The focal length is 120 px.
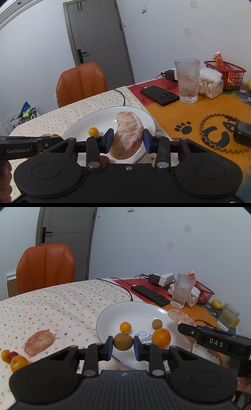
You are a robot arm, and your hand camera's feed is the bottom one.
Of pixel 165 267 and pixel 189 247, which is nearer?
pixel 189 247

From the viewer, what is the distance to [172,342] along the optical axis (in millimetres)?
243

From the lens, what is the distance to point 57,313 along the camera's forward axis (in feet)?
0.879

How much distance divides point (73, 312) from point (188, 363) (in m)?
0.290

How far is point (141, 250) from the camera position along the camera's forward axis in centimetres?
92.5

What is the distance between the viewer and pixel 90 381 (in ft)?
0.168

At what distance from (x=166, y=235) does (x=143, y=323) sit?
0.779 metres

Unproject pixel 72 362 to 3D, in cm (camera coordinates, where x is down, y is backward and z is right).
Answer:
(3.7, -7.3, -3.7)

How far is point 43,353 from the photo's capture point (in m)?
0.170

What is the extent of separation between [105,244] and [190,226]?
1061 millimetres

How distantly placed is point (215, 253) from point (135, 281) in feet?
1.798

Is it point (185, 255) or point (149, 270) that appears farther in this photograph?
point (149, 270)

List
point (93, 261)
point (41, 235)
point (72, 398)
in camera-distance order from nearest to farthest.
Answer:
point (72, 398), point (41, 235), point (93, 261)

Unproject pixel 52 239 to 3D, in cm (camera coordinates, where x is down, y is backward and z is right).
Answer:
(-99.1, -115.8, -98.7)

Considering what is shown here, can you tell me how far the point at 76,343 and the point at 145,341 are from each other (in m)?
0.143

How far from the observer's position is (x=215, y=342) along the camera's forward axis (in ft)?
0.360

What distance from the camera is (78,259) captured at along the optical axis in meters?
1.600

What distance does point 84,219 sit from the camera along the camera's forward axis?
4.109ft

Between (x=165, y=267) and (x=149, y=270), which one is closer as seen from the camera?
(x=165, y=267)

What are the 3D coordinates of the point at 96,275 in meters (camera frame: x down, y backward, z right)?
(-0.531, -1.638, -0.404)

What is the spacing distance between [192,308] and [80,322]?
448mm

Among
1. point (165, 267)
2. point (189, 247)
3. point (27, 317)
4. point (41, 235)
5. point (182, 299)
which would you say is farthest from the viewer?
point (41, 235)

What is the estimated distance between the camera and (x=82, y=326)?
245mm
